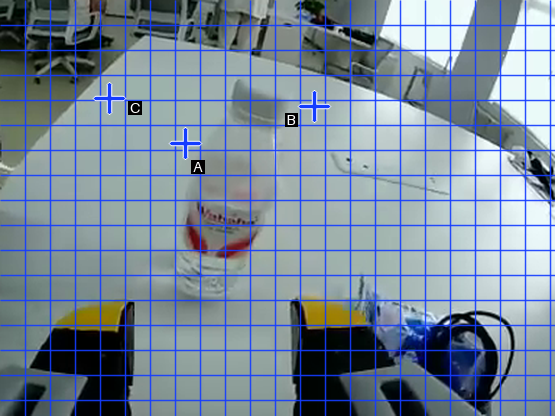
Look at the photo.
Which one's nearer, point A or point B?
point A
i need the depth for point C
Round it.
about 17 inches
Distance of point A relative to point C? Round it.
about 7 inches
